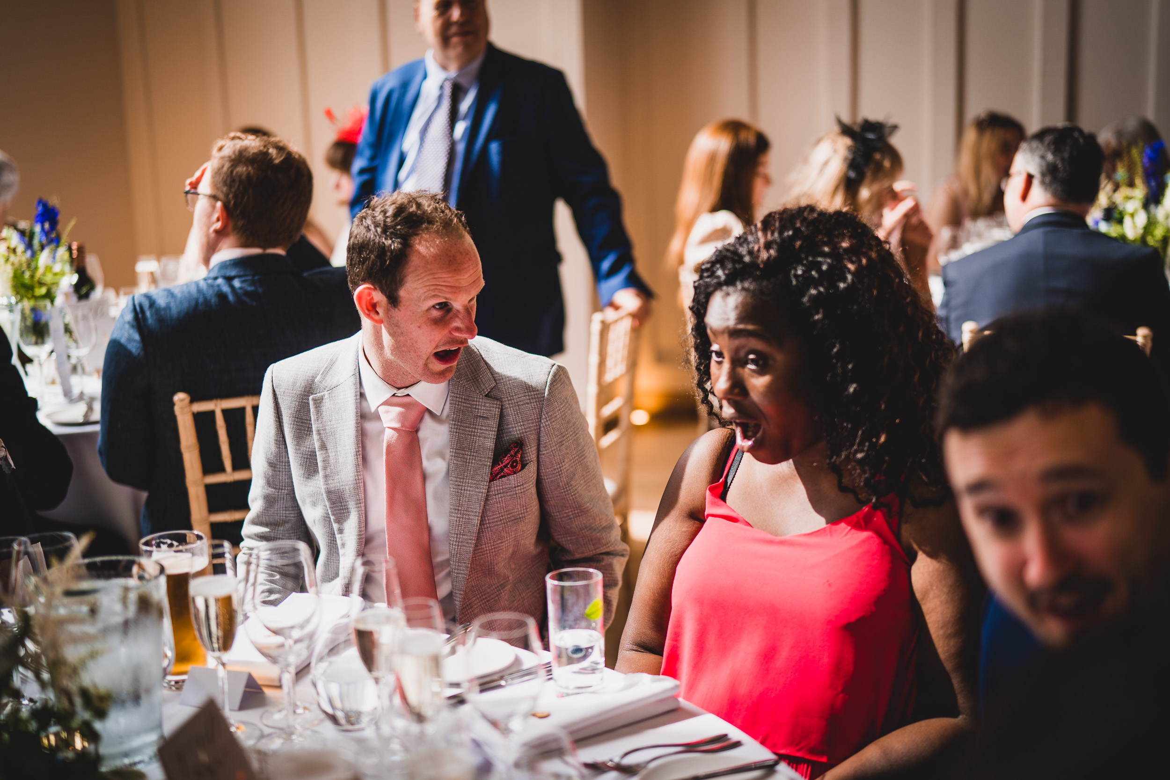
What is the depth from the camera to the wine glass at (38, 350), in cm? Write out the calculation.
Edges: (36, 303), (38, 395)
Actual size across the view ≈ 27.6 cm
Size in pixels = √((38 − 36)² + (395 − 303)²) = 92 px
Focal length ≈ 990 px
Depth = focal length × actual size / size in pixels = 990 × 27.6 / 92 = 297.0 cm
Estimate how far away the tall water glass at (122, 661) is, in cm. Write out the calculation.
Edges: (99, 557), (124, 765)
Actual size across the view ≈ 22.0 cm
Size in pixels = √((124 − 99)² + (765 − 557)²) = 209 px
Depth = focal length × actual size / size in pixels = 990 × 22.0 / 209 = 104.2 cm
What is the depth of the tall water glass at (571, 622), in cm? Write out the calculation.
Edges: (573, 568), (580, 690)
Actual size across the view ≈ 15.5 cm
Size in pixels = √((580 − 573)² + (690 − 568)²) = 122 px
Depth = focal length × actual size / size in pixels = 990 × 15.5 / 122 = 125.8 cm
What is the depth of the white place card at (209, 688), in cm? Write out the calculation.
Edges: (184, 684), (263, 692)
Actual size across the view ≈ 10.3 cm
Size in pixels = √((263 − 184)² + (692 − 684)²) = 79 px
Depth = focal length × actual size / size in pixels = 990 × 10.3 / 79 = 129.1 cm
